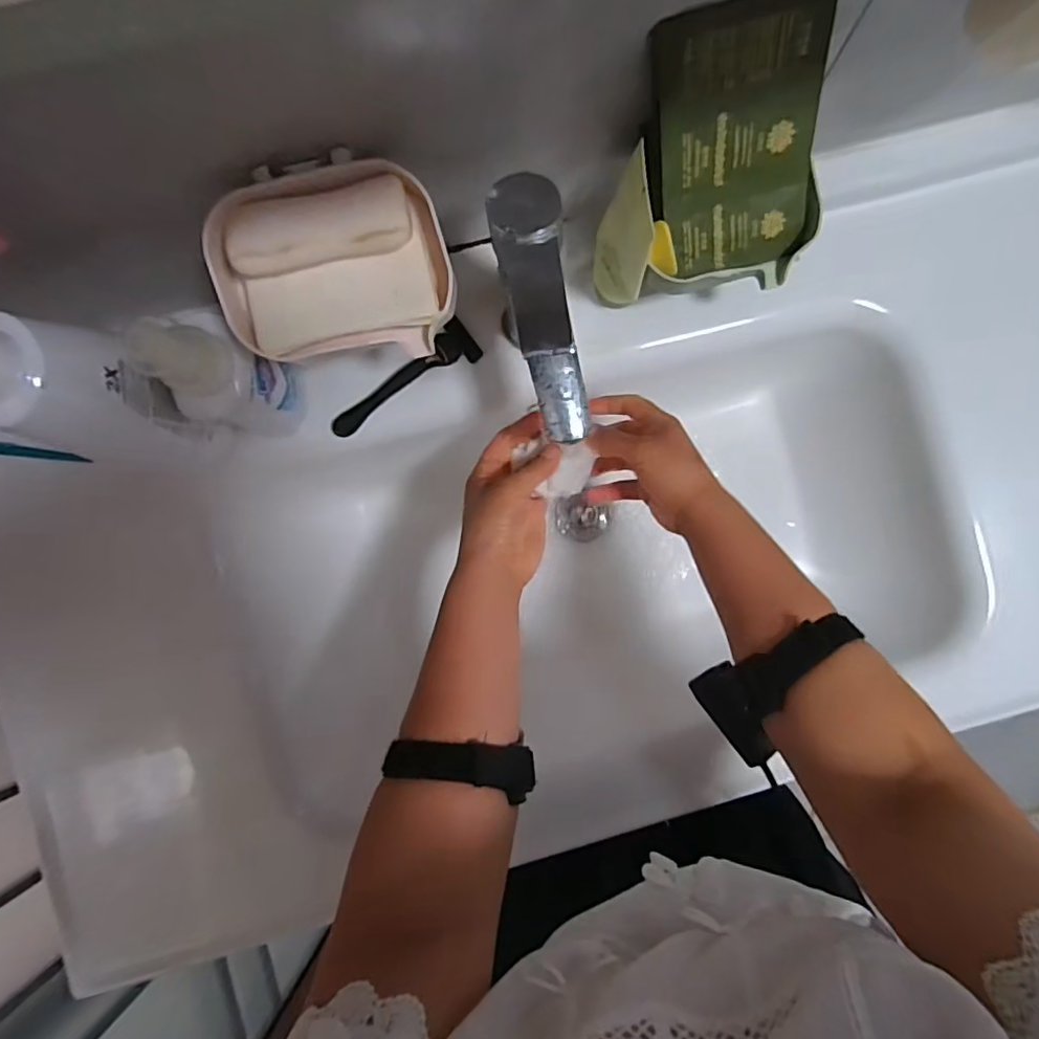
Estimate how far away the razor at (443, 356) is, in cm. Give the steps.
Edges: (341, 438), (467, 329)
Physical size across the line of sight ≈ 13.8 cm
Apparent size = √((467 − 341)² + (438 − 329)²) = 167 px
Focal length ≈ 580 px
Distance from the camera = focal length × physical size ÷ apparent size = 580 × 13.8 ÷ 167 = 47.9 cm
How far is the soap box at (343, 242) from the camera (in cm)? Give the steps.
Edges: (202, 255), (449, 255)
Physical size across the line of sight ≈ 14.5 cm
Apparent size = 449 − 202 = 247 px
Distance from the camera = focal length × physical size ÷ apparent size = 580 × 14.5 ÷ 247 = 34.0 cm
